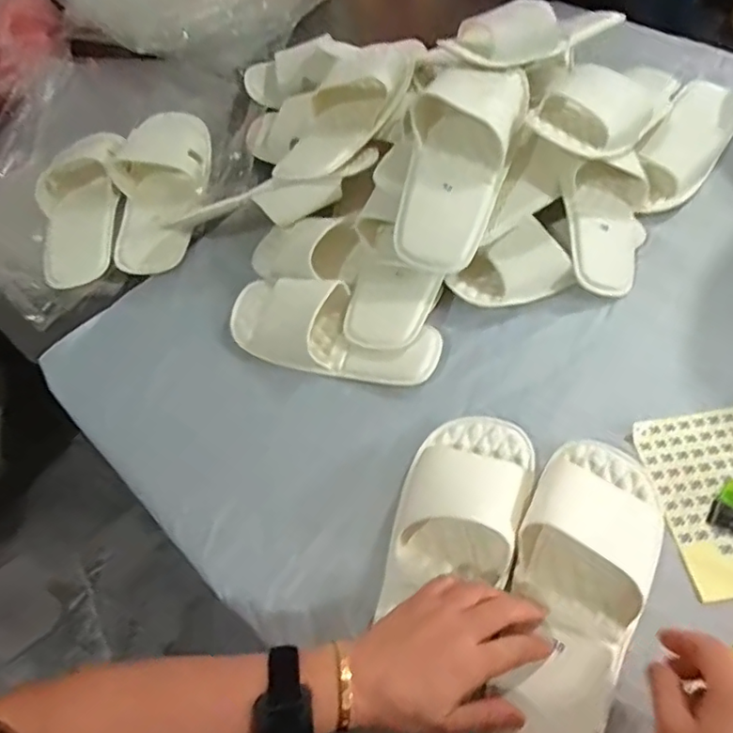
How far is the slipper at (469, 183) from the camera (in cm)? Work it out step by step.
Edges: (480, 69), (416, 267)
Actual size across the view ≈ 22.1 cm
Size in the image = √((480 - 416)² + (267 - 69)²) = 208 px
Focal length ≈ 570 px
Distance from the camera = focal length · actual size / size in the image = 570 · 22.1 / 208 = 60.6 cm
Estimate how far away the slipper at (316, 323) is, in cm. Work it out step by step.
Edges: (231, 309), (442, 348)
Actual size across the view ≈ 23.2 cm
Size in the image = √((442 - 231)² + (348 - 309)²) = 215 px
Distance from the camera = focal length · actual size / size in the image = 570 · 23.2 / 215 = 61.5 cm
